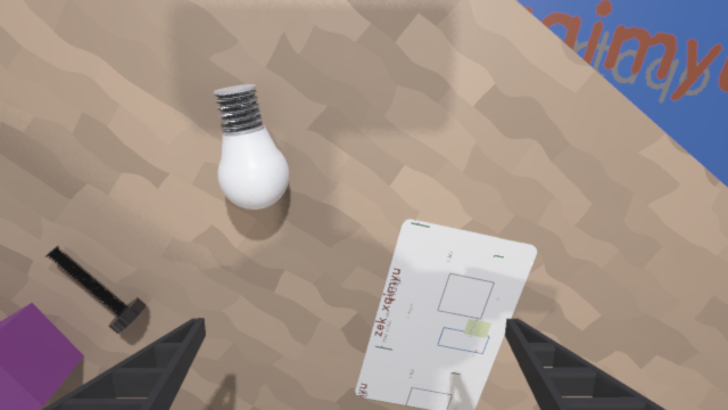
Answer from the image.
Camera-to-bolt at (100, 292) range? In centimeters, please.
It's 18.4 centimetres away.

Give the range difference of the spot at (637, 243) relative to the spot at (320, 54). In centimeters, please.
by 2.6 centimetres

I need the depth offset of the card at (441, 316) relative to the bulb at (248, 152), please. In centimeters, please.
About 4.5 centimetres further away.

Estimate depth: the spot at (485, 384). In centimeters, please.
I'd say 21.1 centimetres.

what's the real distance the card at (441, 316) to the bolt at (100, 292)
In centimeters, please.
About 13.3 centimetres.

How far is the spot at (185, 33) from me, looking through this camera? In centimeters, please.
The camera is 15.9 centimetres from the spot at (185, 33).

Where along the depth axis is the spot at (565, 183), counting from the camera? In centimeters, please.
17.9 centimetres from the camera.

